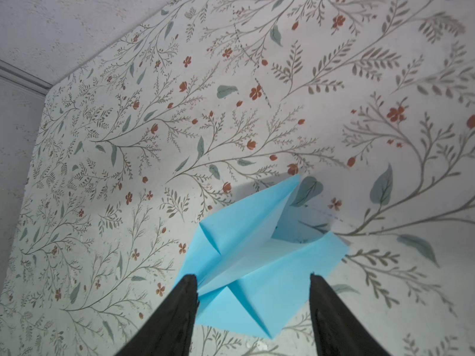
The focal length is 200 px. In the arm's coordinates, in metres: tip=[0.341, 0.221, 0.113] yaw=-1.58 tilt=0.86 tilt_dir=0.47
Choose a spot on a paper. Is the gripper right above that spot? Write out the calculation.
Paper: pixel (261, 270)
Where the gripper would land: (302, 262)
Error right in the image ~ -0.037 m
Error up in the image ~ -0.006 m
Image right, in the arm's axes = (cos(yaw), sin(yaw)) = (cos(-1.58), sin(-1.58)) = (-0.009, -1.000)
Image up, in the arm's axes = (-sin(yaw), cos(yaw)) = (1.000, -0.009)
Move = error right * image right + error up * image up = -0.037 * (-0.009, -1.000) + (-0.006) * (1.000, -0.009) = (-0.006, 0.037) m
Target = tip + move = (0.341, 0.221) + (-0.006, 0.037) = (0.335, 0.258) m
Length of the move = sqrt((-0.006)**2 + 0.037**2) = 0.037 m
Lined up (within 0.02 m)? 0.037 >= 0.02, so no
